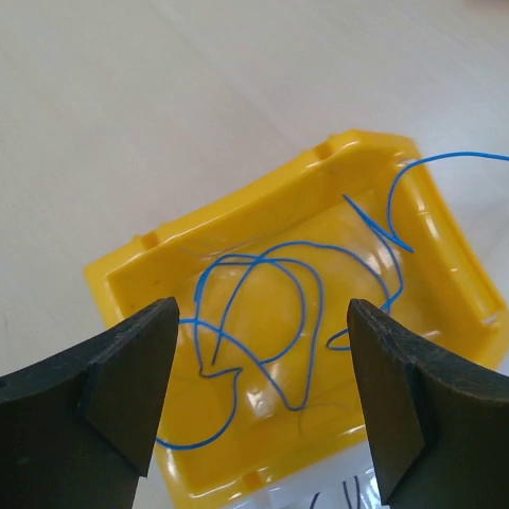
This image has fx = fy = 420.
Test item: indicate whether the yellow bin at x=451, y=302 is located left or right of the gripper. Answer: right
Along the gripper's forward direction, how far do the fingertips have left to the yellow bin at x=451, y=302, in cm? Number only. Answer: 3.9
